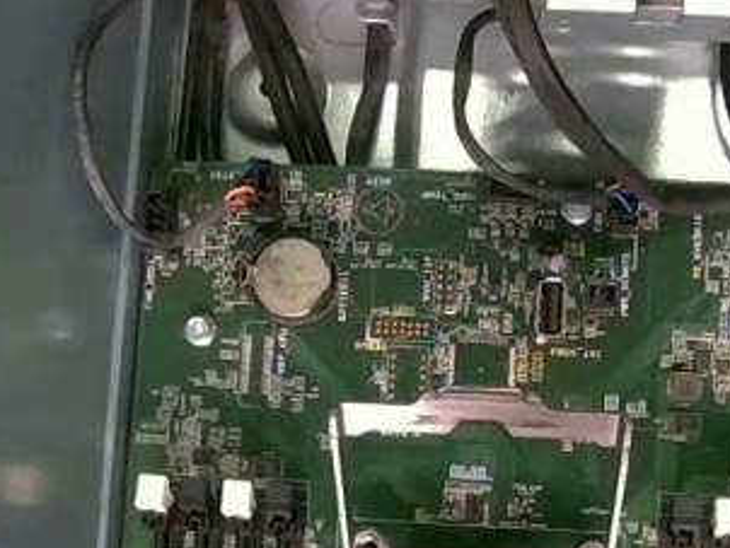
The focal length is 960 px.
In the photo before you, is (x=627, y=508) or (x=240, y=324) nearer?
(x=627, y=508)

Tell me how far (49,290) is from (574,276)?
0.403 ft

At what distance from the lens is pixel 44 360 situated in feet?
0.70

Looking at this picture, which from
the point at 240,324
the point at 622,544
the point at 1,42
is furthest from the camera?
the point at 240,324

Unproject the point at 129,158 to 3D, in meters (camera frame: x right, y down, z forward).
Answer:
(-0.059, -0.029, 0.252)

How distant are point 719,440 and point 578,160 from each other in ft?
0.27

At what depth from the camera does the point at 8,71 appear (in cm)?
19.5

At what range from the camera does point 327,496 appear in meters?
0.24

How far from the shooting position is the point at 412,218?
24.7 cm

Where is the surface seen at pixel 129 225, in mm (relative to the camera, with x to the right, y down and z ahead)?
(-54, -11, 230)

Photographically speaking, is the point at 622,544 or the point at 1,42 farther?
the point at 622,544

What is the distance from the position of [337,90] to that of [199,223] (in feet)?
0.20

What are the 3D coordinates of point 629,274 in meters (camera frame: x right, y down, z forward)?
(0.067, 0.000, 0.237)

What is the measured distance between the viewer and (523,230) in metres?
0.24

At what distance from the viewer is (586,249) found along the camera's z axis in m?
0.24

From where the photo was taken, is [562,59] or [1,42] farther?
[562,59]

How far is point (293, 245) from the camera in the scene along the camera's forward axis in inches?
9.63

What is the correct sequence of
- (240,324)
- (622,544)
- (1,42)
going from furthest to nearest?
(240,324) → (622,544) → (1,42)

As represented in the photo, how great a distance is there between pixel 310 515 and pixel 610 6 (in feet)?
0.47

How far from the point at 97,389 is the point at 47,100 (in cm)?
7.1

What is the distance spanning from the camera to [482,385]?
0.24 metres

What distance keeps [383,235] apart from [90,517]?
3.92 inches

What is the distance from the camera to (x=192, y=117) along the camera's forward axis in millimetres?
272
